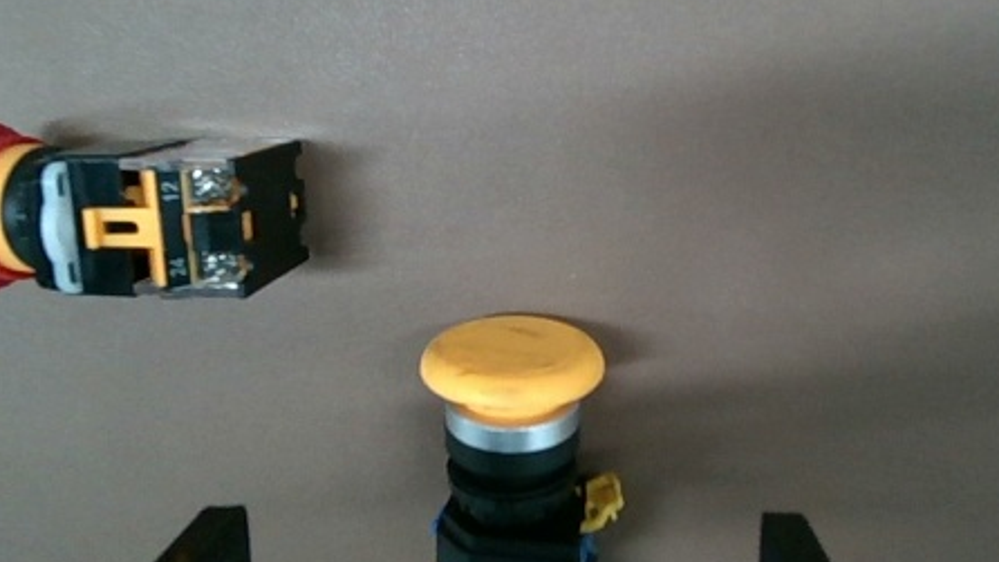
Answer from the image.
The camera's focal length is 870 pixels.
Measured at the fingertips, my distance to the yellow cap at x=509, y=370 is 3.2 cm.
